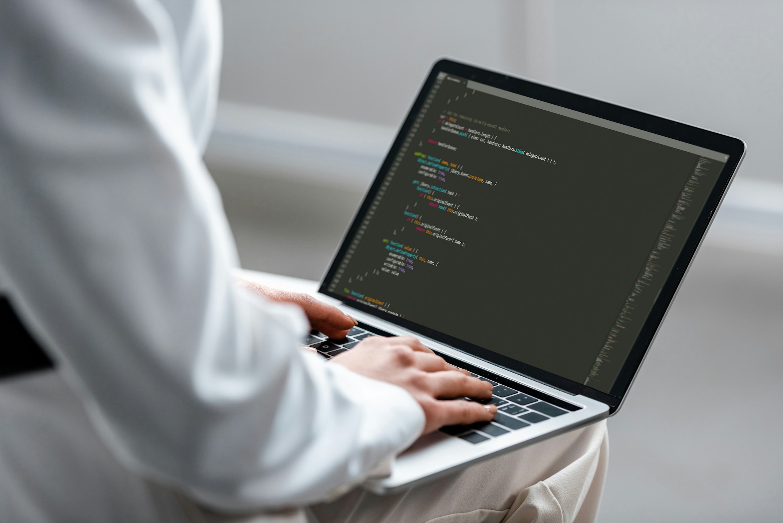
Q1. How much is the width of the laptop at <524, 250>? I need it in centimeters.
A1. 26.9 centimeters.

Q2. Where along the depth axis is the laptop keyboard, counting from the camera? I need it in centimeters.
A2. 87.5 centimeters.

